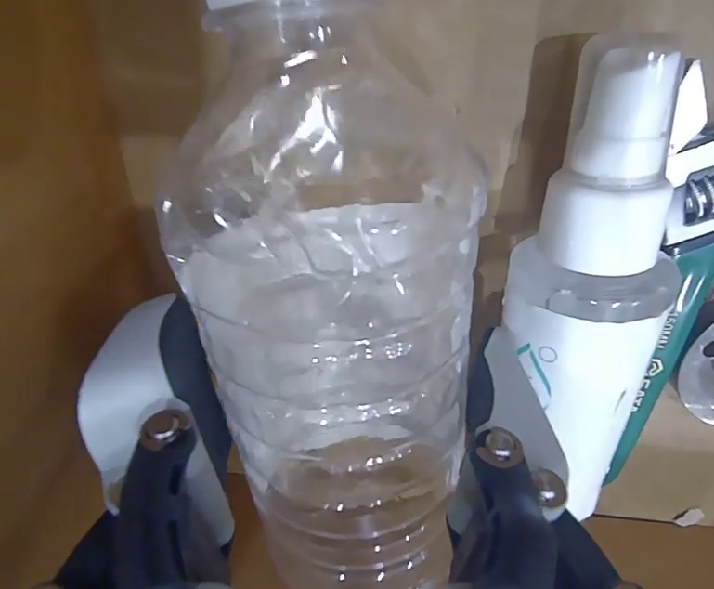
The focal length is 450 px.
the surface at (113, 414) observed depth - 9 centimetres
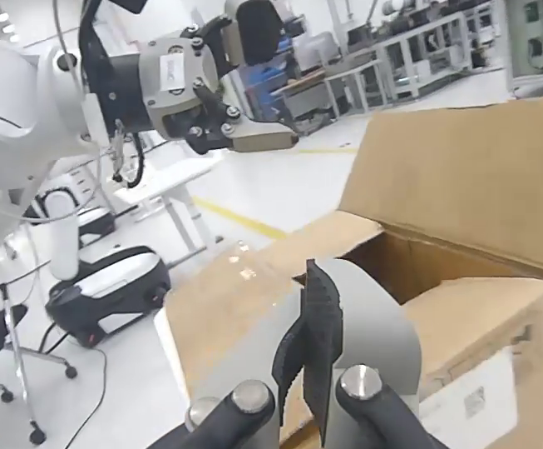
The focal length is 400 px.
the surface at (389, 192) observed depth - 41 centimetres
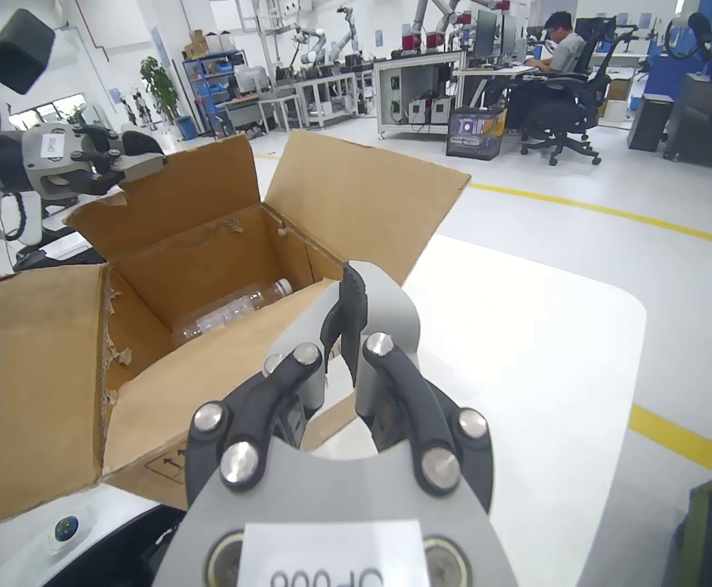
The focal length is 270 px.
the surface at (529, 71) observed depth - 236 centimetres
